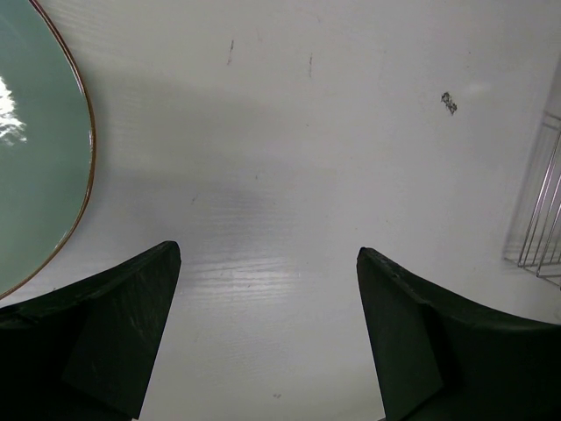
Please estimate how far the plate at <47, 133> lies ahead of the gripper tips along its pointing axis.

6.2 cm.

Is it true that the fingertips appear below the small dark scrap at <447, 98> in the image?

Yes.

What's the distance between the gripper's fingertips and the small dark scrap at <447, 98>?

29.5 cm.

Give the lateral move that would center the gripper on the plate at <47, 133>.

11.6 cm to the left.

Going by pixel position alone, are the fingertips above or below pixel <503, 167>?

Below.

